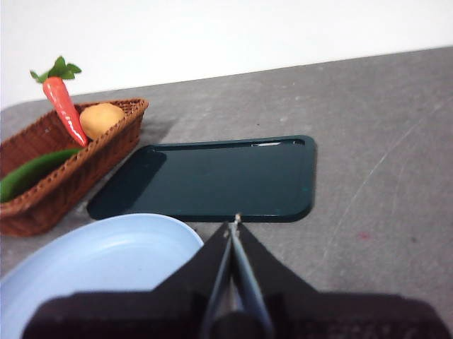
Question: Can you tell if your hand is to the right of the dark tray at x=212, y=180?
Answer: Yes.

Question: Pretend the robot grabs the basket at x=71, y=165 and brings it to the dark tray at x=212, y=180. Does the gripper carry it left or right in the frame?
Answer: right

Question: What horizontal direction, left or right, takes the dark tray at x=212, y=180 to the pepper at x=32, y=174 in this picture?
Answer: left

